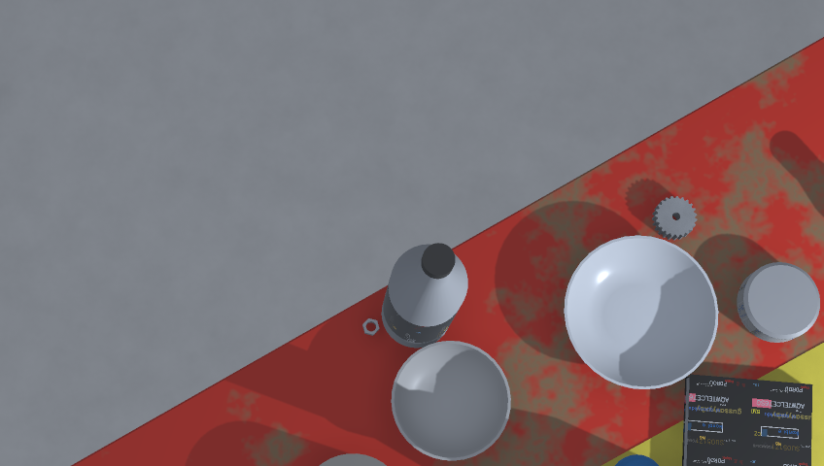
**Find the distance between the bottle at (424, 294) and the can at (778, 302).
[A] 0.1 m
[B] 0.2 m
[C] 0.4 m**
[C] 0.4 m

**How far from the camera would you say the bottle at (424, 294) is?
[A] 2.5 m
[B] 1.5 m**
[B] 1.5 m

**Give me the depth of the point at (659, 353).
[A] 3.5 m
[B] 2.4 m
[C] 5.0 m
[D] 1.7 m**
[D] 1.7 m

